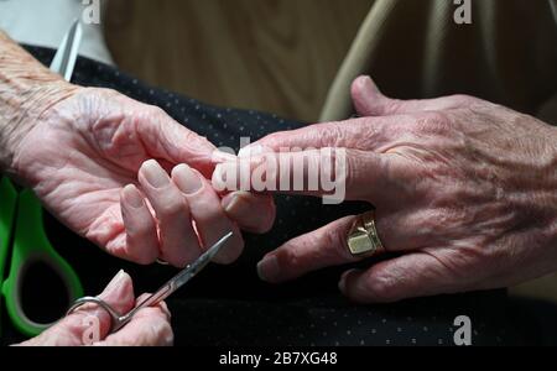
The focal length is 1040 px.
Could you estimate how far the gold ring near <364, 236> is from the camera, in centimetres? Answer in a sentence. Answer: The distance from the camera to the gold ring near <364, 236> is 51.7 centimetres.
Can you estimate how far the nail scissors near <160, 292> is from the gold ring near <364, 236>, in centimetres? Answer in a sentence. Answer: As the crow flies, the gold ring near <364, 236> to the nail scissors near <160, 292> is 10.6 centimetres.
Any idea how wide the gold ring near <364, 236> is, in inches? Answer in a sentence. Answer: Side to side, the width of the gold ring near <364, 236> is about 0.8 inches.
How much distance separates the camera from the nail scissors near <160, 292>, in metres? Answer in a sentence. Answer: The estimated depth of the nail scissors near <160, 292> from the camera is 0.480 metres.
